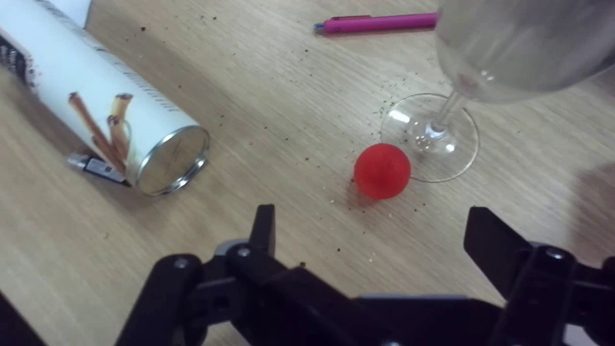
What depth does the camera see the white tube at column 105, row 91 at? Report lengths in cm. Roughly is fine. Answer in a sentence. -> The depth of the white tube at column 105, row 91 is 27 cm.
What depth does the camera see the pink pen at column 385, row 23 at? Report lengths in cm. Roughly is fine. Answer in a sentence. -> The depth of the pink pen at column 385, row 23 is 33 cm.
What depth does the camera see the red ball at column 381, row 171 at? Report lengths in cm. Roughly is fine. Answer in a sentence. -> The depth of the red ball at column 381, row 171 is 26 cm.
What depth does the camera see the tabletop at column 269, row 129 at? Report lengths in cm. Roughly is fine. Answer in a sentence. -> The depth of the tabletop at column 269, row 129 is 32 cm.
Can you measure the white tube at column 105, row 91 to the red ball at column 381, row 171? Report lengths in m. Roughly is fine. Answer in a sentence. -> The segment joining the white tube at column 105, row 91 and the red ball at column 381, row 171 has a length of 0.22 m.
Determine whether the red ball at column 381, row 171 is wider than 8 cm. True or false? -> False.
